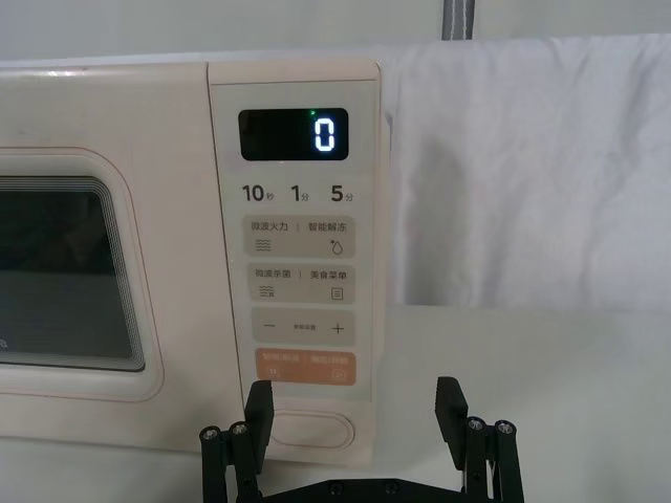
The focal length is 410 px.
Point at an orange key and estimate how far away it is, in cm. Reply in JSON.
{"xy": [307, 367], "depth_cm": 24.1}
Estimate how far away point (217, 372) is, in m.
0.25
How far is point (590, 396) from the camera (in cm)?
34.6
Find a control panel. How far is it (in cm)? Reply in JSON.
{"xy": [302, 241], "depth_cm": 21.5}
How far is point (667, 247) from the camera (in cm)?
52.2
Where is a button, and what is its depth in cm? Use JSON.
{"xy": [314, 430], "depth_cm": 25.7}
